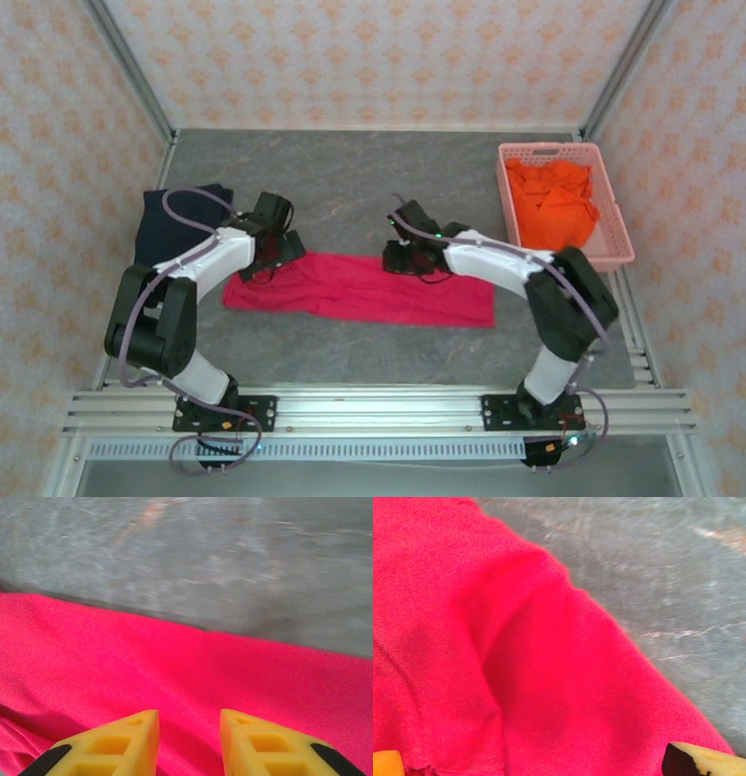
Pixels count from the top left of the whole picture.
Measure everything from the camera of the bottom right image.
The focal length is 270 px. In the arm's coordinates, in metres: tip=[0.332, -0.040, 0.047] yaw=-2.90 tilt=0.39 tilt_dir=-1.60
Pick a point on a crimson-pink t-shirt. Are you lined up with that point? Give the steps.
Crimson-pink t-shirt: pixel (485, 666)
Going straight down, the gripper lands at: (528, 742)
Gap right in the picture: about -0.016 m
Gap up in the picture: about 0.031 m
Picture right, in the arm's axes = (cos(yaw), sin(yaw)) = (cos(-2.90), sin(-2.90)) = (-0.971, -0.239)
Picture up, in the arm's axes = (-sin(yaw), cos(yaw)) = (0.239, -0.971)
Move = gap right * picture right + gap up * picture up = -0.016 * (-0.971, -0.239) + 0.031 * (0.239, -0.971) = (0.023, -0.026) m
New position = tip + move = (0.332, -0.040) + (0.023, -0.026) = (0.355, -0.066) m
Length of the move = sqrt(0.023^2 + (-0.026)^2) = 0.035 m
Lined up (within 0.02 m)? 0.035 >= 0.02, so no
